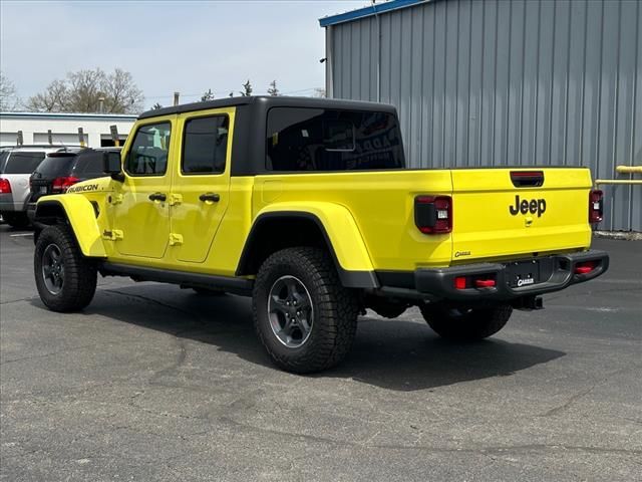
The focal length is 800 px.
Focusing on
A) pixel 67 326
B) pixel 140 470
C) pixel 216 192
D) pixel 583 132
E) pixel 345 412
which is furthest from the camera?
pixel 583 132

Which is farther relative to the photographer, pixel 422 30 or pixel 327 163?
pixel 422 30

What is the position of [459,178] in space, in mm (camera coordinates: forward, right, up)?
(4859, 848, 383)

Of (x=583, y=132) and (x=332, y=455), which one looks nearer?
(x=332, y=455)

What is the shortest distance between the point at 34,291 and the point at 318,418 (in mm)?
6193

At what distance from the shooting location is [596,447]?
4.12 metres

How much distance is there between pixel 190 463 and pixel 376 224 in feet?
6.34

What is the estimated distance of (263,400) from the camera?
16.7 ft

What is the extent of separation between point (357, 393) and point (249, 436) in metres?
1.04

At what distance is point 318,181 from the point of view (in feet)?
17.9

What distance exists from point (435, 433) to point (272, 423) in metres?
0.94

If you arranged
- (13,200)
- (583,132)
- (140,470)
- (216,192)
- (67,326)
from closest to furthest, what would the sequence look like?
1. (140,470)
2. (216,192)
3. (67,326)
4. (583,132)
5. (13,200)

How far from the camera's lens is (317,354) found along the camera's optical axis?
5449 mm

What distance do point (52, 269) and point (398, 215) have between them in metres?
4.80

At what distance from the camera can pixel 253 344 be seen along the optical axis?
675cm

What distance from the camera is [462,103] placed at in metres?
16.9

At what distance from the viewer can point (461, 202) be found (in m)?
4.89

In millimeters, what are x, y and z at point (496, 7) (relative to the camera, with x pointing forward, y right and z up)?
(16047, 3527, 4699)

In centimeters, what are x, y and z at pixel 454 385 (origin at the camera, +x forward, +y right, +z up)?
(540, 91, -98)

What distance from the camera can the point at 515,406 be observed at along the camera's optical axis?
192 inches

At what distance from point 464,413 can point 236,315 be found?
3834mm

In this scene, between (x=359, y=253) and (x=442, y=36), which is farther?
(x=442, y=36)

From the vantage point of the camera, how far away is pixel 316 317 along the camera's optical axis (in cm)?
543
